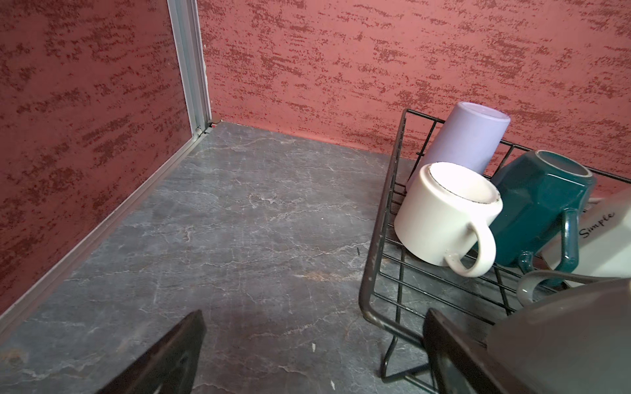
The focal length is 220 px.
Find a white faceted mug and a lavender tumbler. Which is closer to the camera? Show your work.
White faceted mug: pixel (450, 208), depth ≈ 21.0 cm
Lavender tumbler: pixel (467, 140), depth ≈ 26.4 cm
Depths: 21.0 < 26.4
Closer: white faceted mug
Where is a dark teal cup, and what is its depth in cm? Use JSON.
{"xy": [544, 185], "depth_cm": 21.6}
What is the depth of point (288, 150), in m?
0.430
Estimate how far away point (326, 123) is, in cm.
48.7
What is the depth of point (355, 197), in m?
0.357
